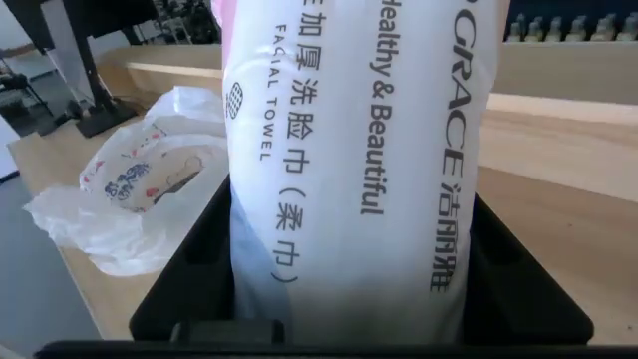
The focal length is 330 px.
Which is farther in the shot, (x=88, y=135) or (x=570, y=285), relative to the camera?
(x=88, y=135)

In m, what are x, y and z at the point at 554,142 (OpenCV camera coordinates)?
(0.298, -0.046, 0.406)

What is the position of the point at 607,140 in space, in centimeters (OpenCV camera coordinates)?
(33.3, -4.4, 37.1)

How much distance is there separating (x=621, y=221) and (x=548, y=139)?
130mm

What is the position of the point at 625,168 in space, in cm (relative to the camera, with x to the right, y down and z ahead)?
(35.8, -1.2, 37.5)

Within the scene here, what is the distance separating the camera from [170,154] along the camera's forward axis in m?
0.656

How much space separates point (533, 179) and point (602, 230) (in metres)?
0.107

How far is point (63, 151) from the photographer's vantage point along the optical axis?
38.45 inches

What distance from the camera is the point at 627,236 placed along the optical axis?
0.377m

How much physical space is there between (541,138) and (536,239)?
0.425 feet

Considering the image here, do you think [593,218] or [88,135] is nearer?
[593,218]

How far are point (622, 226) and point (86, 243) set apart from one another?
672 millimetres

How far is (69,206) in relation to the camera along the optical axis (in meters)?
0.399

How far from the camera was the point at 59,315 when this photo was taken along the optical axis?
1666mm

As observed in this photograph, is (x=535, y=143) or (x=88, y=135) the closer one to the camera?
(x=535, y=143)

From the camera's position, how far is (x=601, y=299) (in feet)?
1.075

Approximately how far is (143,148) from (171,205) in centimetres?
24.4

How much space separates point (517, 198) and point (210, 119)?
486mm

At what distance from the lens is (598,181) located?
1.308ft

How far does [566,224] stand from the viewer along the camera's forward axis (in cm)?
40.3

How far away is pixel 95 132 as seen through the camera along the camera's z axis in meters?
1.031
